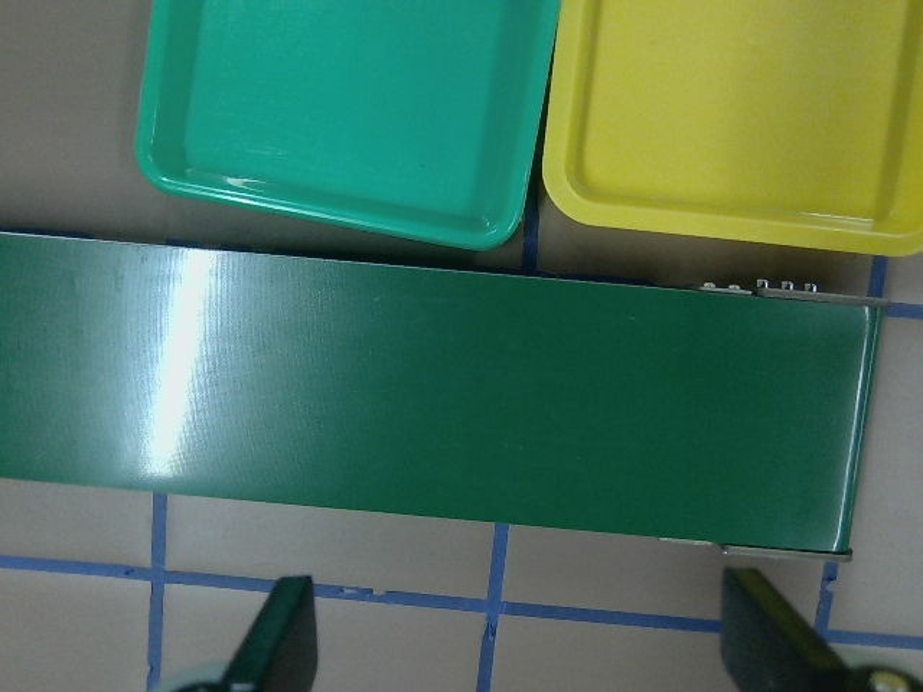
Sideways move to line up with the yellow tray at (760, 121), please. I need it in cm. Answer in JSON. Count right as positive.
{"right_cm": 18.1}
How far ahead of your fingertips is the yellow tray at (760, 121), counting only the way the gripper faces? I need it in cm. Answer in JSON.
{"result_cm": 30.1}
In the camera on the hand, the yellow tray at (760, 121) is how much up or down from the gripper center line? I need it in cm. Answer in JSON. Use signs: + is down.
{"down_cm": -17.3}
